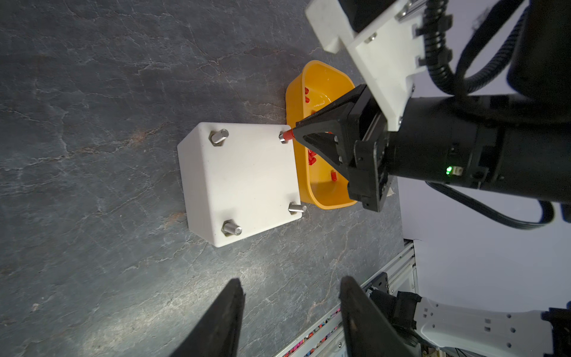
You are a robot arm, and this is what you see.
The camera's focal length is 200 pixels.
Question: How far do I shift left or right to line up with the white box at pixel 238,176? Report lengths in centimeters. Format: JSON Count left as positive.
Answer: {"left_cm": 4.8}

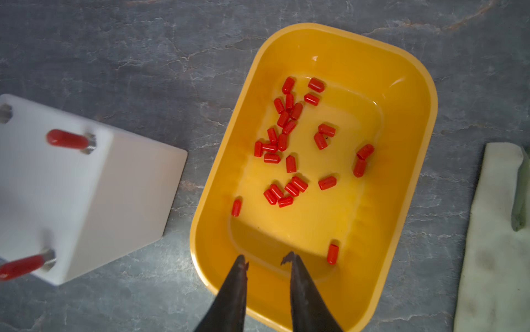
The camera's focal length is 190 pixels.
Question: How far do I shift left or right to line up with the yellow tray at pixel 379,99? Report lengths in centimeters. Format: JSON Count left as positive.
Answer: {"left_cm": -12.7}

